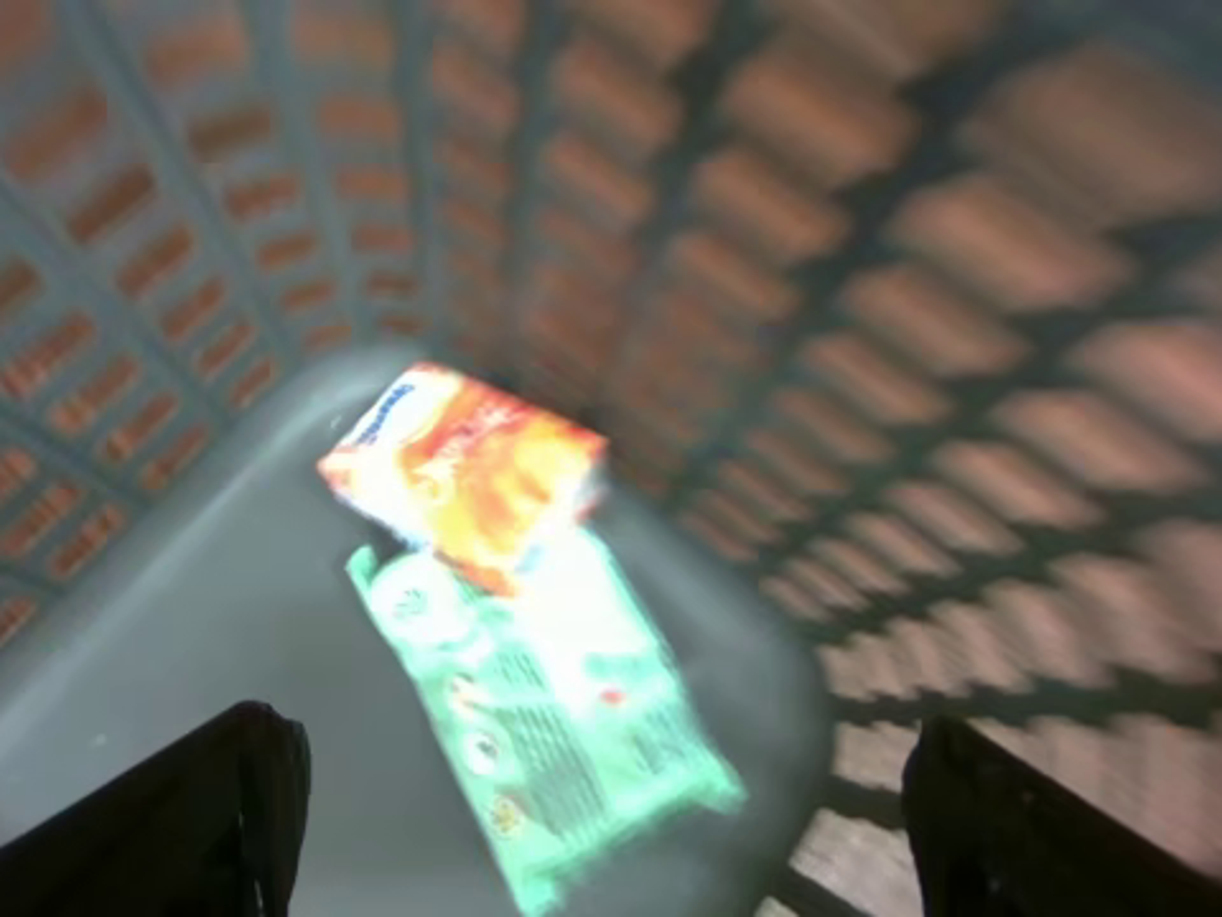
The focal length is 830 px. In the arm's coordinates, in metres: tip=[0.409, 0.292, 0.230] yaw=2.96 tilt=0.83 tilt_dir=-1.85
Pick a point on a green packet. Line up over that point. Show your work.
Green packet: at (581, 755)
Where the gripper would land: (537, 767)
Gap right in the image ≈ 0.013 m
Gap up in the image ≈ 0.004 m
Image right, in the arm's axes = (cos(yaw), sin(yaw)) = (cos(2.96), sin(2.96)) = (-0.984, 0.181)
Image up, in the arm's axes = (-sin(yaw), cos(yaw)) = (-0.181, -0.984)
Move = gap right × image right + gap up × image up = 0.013 × (-0.984, 0.181) + 0.004 × (-0.181, -0.984) = (-0.014, -0.002) m
Goal = tip + move = (0.409, 0.292) + (-0.014, -0.002) = (0.395, 0.290) m
Distance to move = √((-0.014)² + (-0.002)²) = 0.014 m
Lined up to begin with (within 0.02 m)? 0.014 < 0.02, so yes
